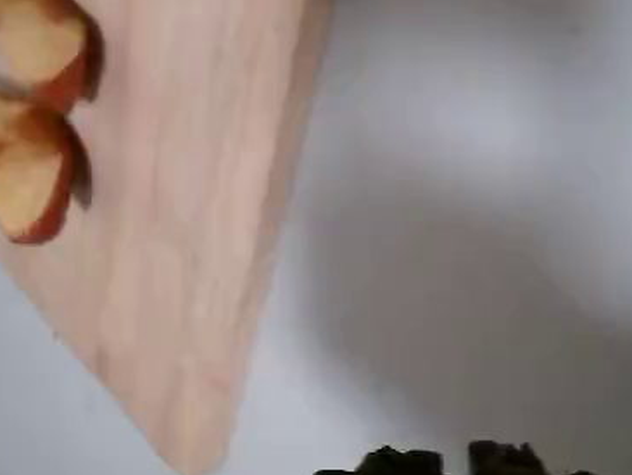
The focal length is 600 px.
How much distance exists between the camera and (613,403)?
94mm

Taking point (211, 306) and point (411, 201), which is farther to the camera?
point (211, 306)

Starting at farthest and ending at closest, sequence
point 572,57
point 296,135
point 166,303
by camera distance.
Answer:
point 166,303
point 296,135
point 572,57

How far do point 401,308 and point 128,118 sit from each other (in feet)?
0.262

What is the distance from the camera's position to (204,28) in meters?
0.117

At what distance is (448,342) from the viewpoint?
111mm

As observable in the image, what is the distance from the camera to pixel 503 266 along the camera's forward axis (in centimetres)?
9.9

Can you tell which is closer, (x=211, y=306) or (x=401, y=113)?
(x=401, y=113)

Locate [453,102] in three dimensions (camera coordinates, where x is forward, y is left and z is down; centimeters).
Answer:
(9.5, -2.2, -2.2)

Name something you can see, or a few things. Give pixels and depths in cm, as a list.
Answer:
- board [214, 111]: 12.3 cm

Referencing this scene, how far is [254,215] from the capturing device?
125 millimetres

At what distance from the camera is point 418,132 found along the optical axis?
0.101m

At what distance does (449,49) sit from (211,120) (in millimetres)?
53

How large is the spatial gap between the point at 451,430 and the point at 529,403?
19 mm

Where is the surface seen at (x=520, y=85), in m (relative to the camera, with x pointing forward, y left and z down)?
(0.088, -0.030, -0.022)

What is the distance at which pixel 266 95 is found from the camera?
0.112 meters

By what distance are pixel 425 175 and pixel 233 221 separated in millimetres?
46

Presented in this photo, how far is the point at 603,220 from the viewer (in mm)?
86
